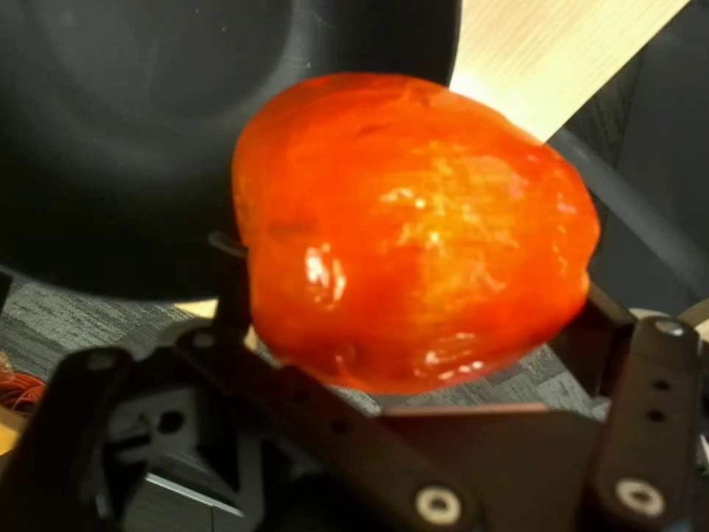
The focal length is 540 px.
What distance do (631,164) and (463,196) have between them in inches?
52.47

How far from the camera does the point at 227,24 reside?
0.199 metres

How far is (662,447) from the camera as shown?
0.256 feet

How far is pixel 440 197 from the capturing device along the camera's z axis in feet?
0.373

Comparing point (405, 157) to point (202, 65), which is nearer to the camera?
point (405, 157)

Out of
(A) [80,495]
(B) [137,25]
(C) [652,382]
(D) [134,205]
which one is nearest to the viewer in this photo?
(A) [80,495]

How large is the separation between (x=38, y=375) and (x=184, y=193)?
1479mm

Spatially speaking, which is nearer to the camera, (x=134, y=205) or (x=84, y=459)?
(x=84, y=459)

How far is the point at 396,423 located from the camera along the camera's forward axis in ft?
0.296

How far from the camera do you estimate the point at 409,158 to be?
0.115 m

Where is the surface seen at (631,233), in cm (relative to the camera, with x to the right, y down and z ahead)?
(50.9, -5.9, 103.5)

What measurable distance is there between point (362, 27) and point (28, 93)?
0.418 feet

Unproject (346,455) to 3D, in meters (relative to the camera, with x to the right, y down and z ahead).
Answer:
(-0.001, 0.026, 0.075)

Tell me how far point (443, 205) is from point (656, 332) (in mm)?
48

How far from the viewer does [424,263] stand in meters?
0.112

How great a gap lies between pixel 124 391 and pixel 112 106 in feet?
0.491

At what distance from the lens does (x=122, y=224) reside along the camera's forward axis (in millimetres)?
213

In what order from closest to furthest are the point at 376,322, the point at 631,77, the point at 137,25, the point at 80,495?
the point at 80,495 → the point at 376,322 → the point at 137,25 → the point at 631,77

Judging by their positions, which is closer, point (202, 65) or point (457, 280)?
point (457, 280)

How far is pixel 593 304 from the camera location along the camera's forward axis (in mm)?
132

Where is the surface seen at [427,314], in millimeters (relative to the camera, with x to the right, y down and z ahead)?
(15, 10, 114)

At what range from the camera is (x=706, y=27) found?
103.9cm

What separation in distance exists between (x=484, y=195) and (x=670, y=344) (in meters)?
0.045
